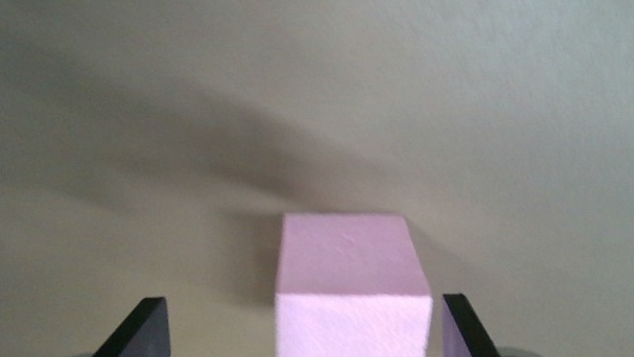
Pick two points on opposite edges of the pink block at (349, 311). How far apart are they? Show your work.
True span ≈ 5.9 cm
Edge pixels: (276, 311), (430, 311)
Apparent span = 430 - 276 = 154 px
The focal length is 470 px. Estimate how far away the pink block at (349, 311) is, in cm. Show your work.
Depth = focal length · true span / apparent span = 470 · 5.9 / 154 = 18.0 cm
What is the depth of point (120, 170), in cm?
22.0
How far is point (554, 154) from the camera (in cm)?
22.7
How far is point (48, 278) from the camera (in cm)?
24.0
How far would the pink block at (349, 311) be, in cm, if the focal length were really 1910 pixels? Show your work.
Depth = focal length · true span / apparent span = 1910 · 5.9 / 154 = 73.2 cm
